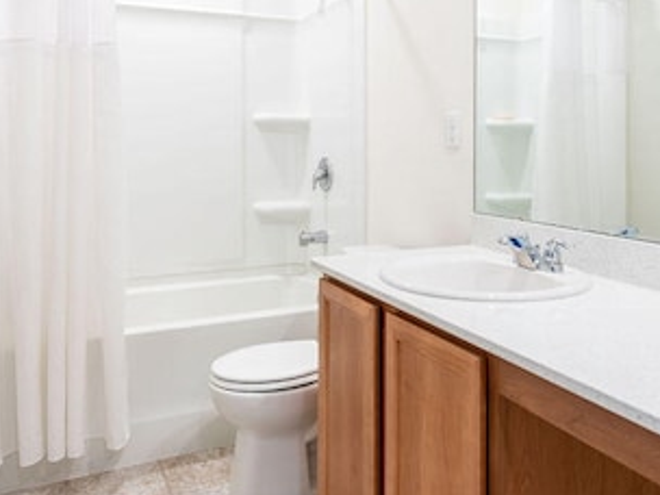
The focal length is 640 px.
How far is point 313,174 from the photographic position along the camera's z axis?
10.7 ft

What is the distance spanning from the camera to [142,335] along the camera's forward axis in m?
2.51

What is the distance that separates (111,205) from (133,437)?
91cm

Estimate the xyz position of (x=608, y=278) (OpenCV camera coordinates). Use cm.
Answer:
(69, 7, 155)

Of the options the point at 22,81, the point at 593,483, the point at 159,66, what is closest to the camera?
the point at 593,483

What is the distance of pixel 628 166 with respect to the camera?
4.95 ft

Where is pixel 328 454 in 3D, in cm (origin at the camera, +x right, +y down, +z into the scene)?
(0, 56, 183)

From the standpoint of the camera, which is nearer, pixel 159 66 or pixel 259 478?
pixel 259 478

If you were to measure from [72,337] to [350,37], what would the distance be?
165 cm

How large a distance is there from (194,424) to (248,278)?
925 mm

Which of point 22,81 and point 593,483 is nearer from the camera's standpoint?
point 593,483

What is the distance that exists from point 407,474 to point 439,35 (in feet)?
4.73

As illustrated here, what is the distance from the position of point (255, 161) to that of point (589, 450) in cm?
247

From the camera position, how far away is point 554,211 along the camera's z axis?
1743 mm

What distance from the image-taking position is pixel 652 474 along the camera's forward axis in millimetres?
850

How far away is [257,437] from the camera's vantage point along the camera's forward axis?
7.17 feet

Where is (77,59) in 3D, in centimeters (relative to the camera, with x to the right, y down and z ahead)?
(-87, -66, 220)

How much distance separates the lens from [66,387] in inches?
90.9

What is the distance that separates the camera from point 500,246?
191 centimetres

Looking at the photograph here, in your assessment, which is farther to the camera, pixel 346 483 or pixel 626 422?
pixel 346 483

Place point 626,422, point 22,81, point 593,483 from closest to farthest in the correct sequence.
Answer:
point 626,422
point 593,483
point 22,81

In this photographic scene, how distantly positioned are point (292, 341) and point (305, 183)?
45.3 inches

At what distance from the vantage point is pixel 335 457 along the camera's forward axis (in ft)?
5.86
